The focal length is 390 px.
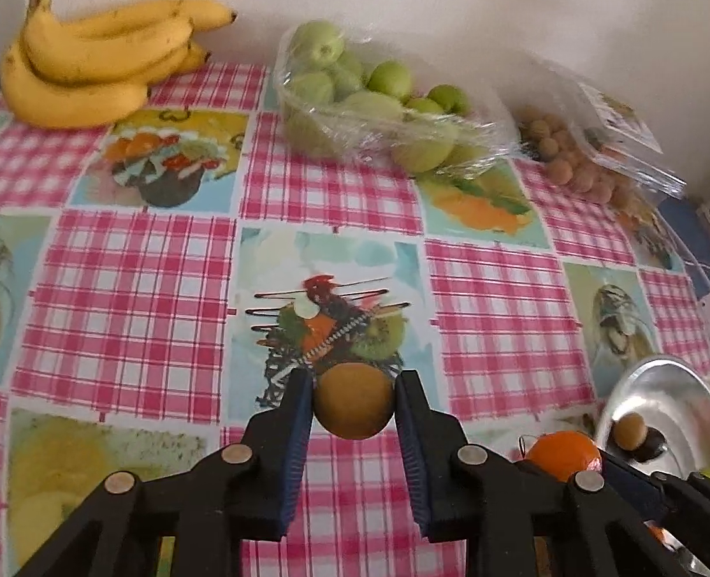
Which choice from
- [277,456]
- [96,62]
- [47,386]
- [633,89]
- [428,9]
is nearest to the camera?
[277,456]

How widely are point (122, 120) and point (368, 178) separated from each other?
0.209 m

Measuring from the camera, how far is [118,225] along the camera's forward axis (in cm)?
21.0

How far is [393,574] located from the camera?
0.157 meters

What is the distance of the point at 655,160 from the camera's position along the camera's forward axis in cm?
30.1

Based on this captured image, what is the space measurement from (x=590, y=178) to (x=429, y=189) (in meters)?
0.206

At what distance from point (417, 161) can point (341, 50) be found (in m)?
0.115

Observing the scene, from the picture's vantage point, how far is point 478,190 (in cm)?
30.9

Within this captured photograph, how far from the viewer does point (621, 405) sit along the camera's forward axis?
0.227m

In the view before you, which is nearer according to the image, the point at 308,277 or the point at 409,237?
the point at 308,277

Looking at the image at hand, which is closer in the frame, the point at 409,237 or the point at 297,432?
the point at 297,432

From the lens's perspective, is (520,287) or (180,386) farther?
(520,287)

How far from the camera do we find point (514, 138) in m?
0.269

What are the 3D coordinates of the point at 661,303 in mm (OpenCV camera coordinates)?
(313, 18, 311)

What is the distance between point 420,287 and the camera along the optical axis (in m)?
0.244

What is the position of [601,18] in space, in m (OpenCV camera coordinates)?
(0.271, -0.291, 0.287)

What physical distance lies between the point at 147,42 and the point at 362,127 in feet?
0.586

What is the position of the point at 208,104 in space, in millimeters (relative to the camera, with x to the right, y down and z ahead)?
(-124, -155, 287)

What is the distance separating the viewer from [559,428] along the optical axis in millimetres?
219

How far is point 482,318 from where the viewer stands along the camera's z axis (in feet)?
0.800

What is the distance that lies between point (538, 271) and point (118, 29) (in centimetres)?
39.7

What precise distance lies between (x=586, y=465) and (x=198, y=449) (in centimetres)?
17.2

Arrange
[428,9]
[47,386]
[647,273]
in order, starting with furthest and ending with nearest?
[647,273] → [428,9] → [47,386]
